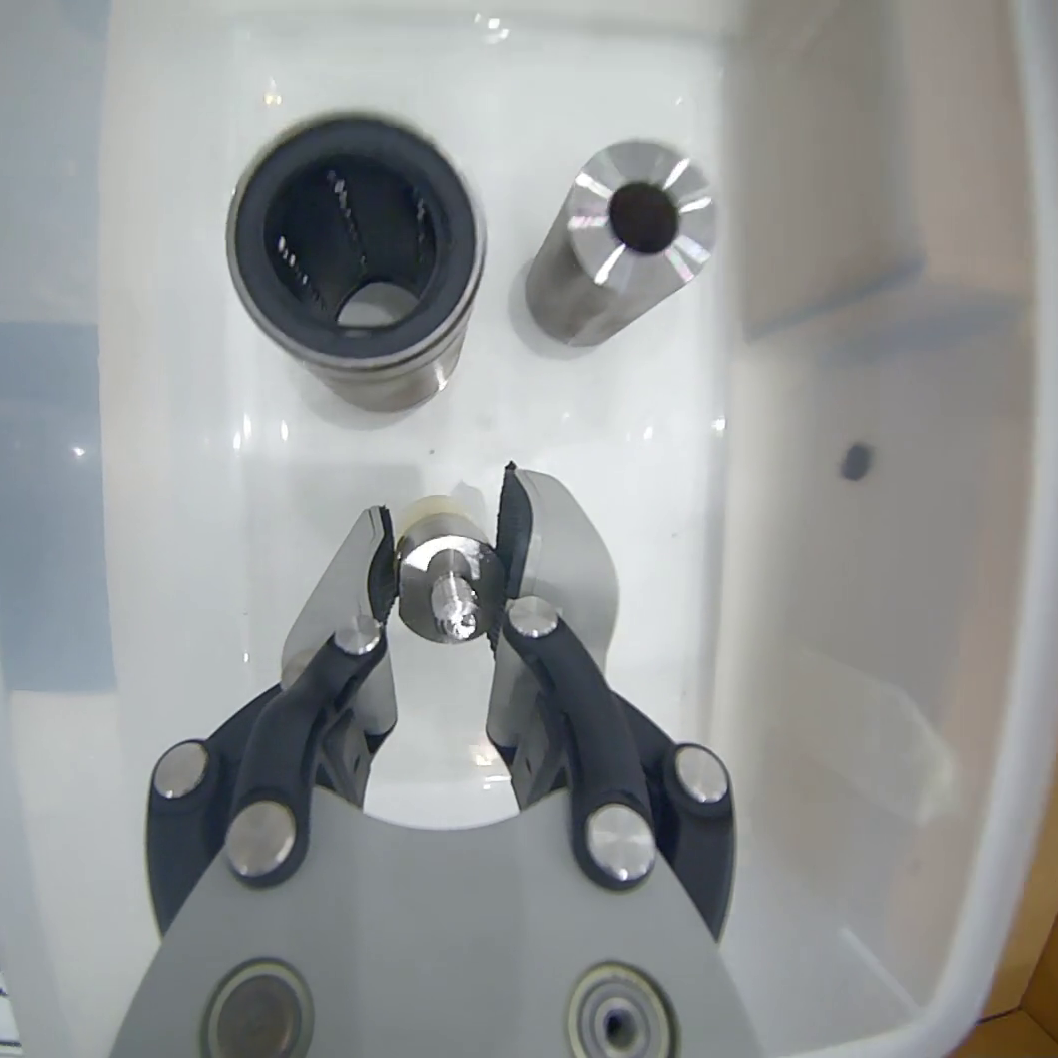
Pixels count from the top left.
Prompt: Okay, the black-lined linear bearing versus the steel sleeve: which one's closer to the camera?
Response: the steel sleeve

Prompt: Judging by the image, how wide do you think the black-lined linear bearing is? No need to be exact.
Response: 0.05 m

